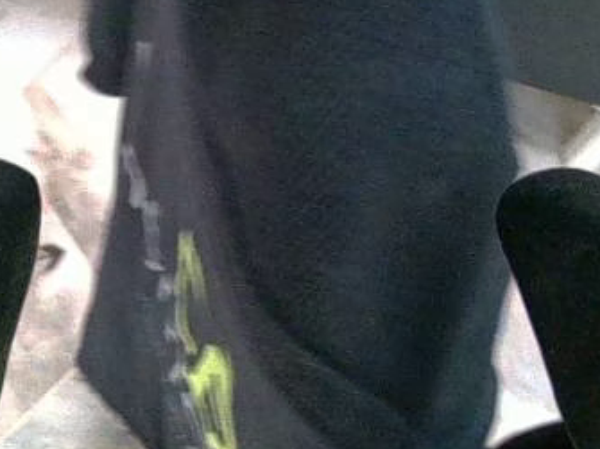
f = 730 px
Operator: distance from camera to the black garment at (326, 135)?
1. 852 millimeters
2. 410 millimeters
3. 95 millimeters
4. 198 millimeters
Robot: 3
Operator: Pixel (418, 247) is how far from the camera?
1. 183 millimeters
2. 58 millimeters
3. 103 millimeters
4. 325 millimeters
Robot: 3
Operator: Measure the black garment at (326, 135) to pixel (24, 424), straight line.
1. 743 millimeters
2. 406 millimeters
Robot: 1
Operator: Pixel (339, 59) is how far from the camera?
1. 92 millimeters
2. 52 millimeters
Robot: 1
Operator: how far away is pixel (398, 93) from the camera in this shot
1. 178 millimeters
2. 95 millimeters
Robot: 2
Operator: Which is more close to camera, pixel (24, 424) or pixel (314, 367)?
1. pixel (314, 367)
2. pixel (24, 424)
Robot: 1
